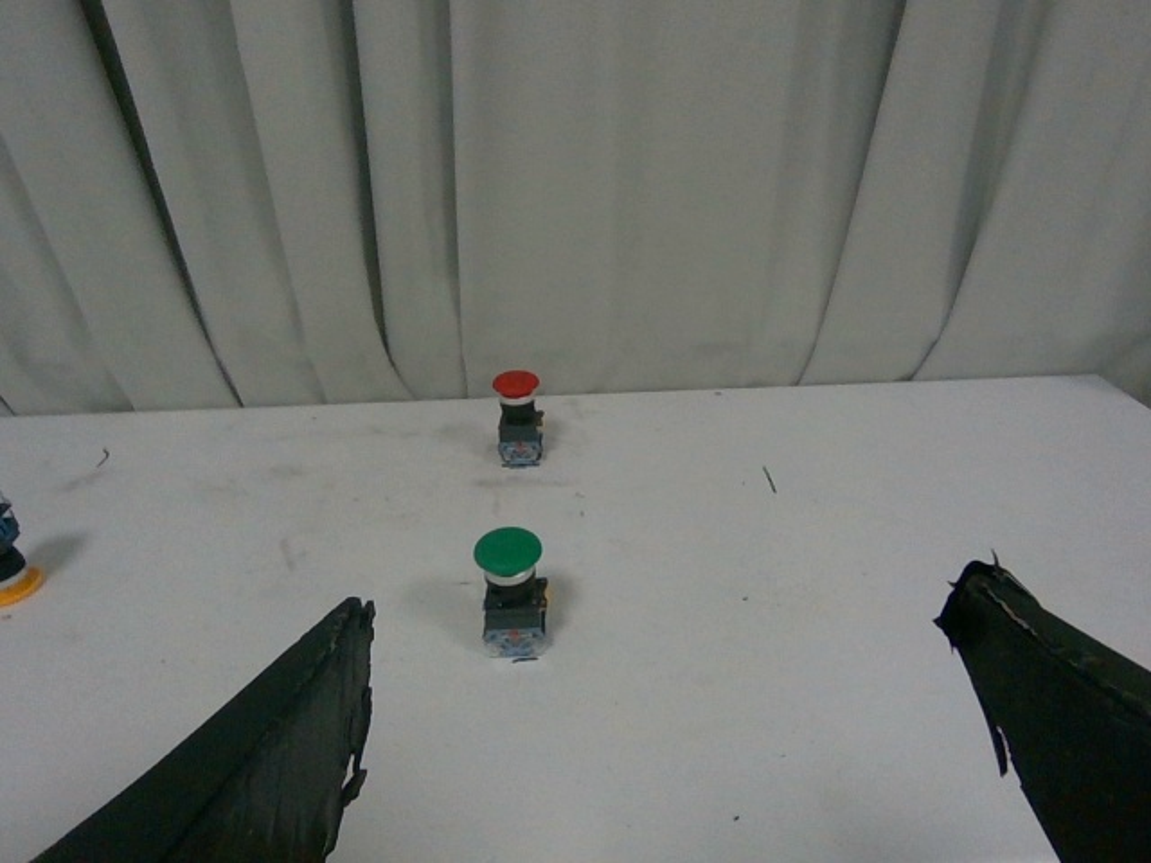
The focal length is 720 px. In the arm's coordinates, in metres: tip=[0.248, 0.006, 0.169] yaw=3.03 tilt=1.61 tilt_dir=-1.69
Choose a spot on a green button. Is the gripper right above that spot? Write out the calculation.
Green button: pixel (511, 585)
Spot straight below the gripper: below the image
Error right in the image ≈ -0.050 m
Error up in the image ≈ 0.239 m
Image right, in the arm's axes = (cos(yaw), sin(yaw)) = (cos(3.03), sin(3.03)) = (-0.994, 0.111)
Image up, in the arm's axes = (-sin(yaw), cos(yaw)) = (-0.111, -0.994)
Move = error right · image right + error up · image up = -0.050 · (-0.994, 0.111) + 0.239 · (-0.111, -0.994) = (0.023, -0.243) m
Goal = tip + move = (0.248, 0.006) + (0.023, -0.243) = (0.271, -0.237) m
Length of the move = √(0.023² + (-0.243)²) = 0.244 m
Lined up (within 0.02 m)? 0.244 ≥ 0.02, so no
